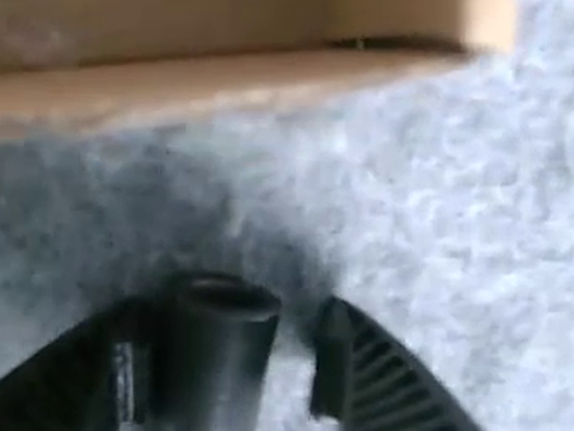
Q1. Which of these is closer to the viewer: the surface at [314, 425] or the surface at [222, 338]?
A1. the surface at [222, 338]

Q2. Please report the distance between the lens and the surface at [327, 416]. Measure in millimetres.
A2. 109 mm

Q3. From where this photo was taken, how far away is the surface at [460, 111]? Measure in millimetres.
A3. 118 mm

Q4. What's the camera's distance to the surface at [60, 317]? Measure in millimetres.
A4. 118 mm

